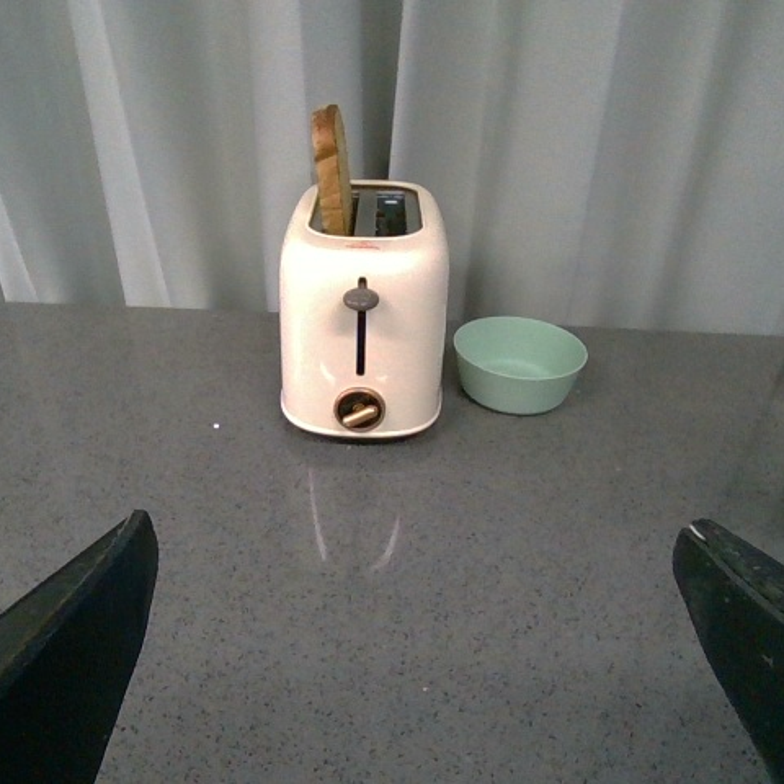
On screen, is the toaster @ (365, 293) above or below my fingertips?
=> above
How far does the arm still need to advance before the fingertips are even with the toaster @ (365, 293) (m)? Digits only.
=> 0.344
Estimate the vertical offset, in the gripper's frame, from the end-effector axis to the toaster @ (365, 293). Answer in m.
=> down 0.089
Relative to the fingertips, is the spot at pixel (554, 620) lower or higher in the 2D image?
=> lower
